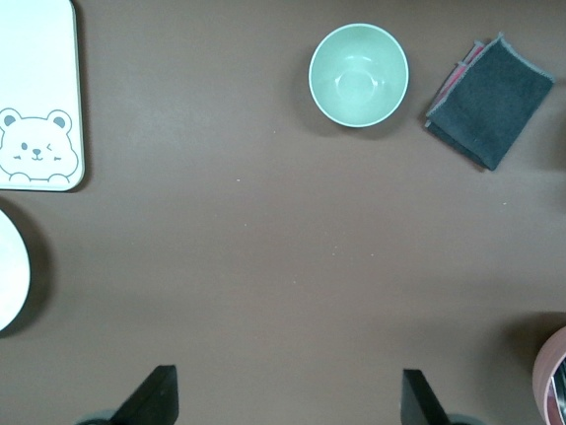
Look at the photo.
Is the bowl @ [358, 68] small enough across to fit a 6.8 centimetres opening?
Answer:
No.
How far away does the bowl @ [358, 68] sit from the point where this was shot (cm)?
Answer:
49.1
